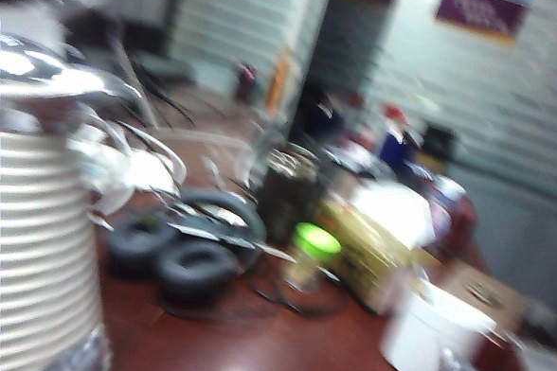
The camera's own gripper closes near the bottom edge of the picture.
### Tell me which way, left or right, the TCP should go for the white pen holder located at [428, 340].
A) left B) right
B

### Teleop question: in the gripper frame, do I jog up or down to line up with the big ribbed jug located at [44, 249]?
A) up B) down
B

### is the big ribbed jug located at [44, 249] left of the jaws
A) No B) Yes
B

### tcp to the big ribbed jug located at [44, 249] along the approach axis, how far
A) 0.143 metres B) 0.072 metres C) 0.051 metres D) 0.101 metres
A

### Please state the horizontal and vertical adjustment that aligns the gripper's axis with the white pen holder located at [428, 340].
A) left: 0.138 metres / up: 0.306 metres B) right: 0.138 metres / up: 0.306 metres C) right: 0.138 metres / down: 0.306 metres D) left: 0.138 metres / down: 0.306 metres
C

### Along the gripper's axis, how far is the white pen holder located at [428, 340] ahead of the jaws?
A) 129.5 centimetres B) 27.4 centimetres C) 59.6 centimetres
B

